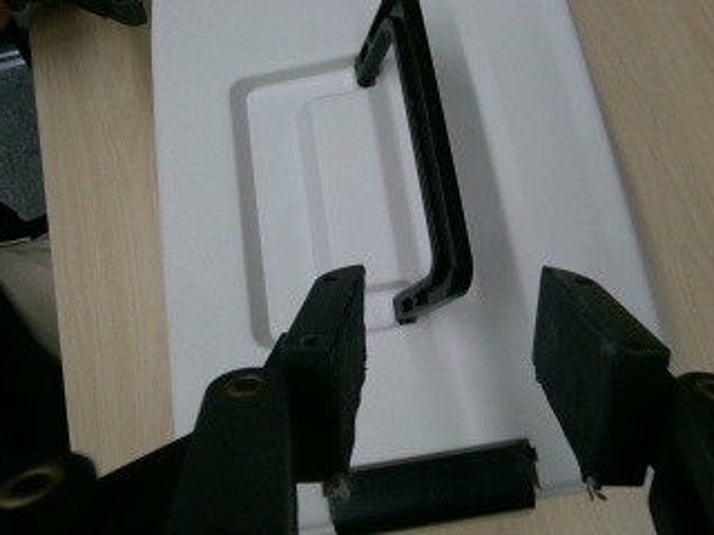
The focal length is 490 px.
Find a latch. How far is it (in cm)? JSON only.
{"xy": [433, 489], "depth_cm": 16.0}
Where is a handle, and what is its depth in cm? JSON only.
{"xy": [433, 261], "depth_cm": 14.6}
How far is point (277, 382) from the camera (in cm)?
6.9
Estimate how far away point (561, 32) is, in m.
0.189
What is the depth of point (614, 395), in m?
0.071
